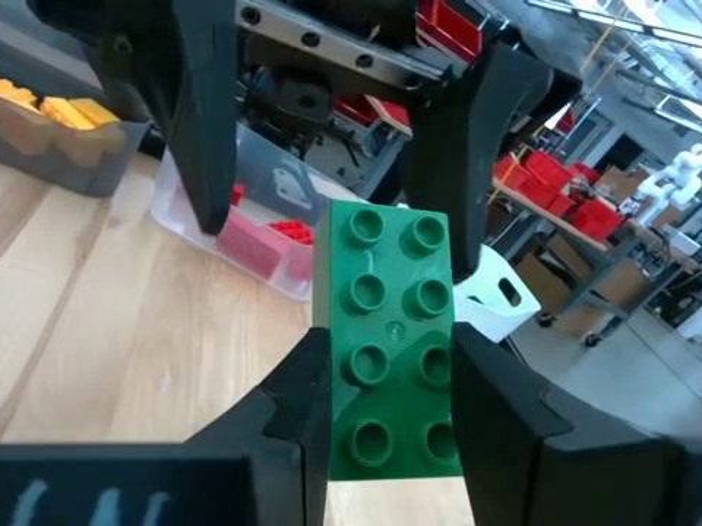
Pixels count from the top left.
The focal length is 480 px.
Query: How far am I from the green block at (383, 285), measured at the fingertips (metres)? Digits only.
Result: 0.017
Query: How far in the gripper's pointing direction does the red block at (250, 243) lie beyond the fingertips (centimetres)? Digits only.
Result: 30.1
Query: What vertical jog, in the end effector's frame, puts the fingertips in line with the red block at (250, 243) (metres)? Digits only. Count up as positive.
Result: -0.071
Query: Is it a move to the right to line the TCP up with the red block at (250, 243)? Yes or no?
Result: No.
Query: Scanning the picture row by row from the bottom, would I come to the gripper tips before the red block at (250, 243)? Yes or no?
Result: Yes.
